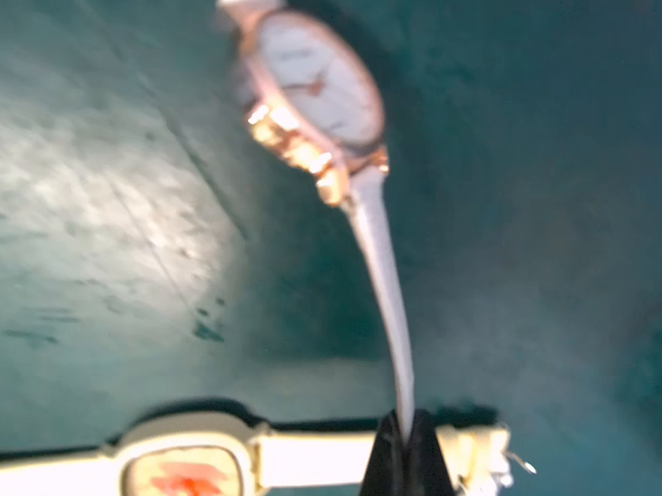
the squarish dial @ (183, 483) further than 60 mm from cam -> Yes.
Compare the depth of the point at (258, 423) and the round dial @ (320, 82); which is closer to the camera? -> The round dial @ (320, 82) sits closer.
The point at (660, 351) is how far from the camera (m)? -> 0.127 m or so.
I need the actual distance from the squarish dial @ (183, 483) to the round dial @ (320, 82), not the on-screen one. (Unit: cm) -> roughly 10.2 cm
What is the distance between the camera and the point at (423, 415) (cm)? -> The depth is 9.8 cm.
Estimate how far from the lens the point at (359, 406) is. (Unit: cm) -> The camera is 12.3 cm from the point at (359, 406).
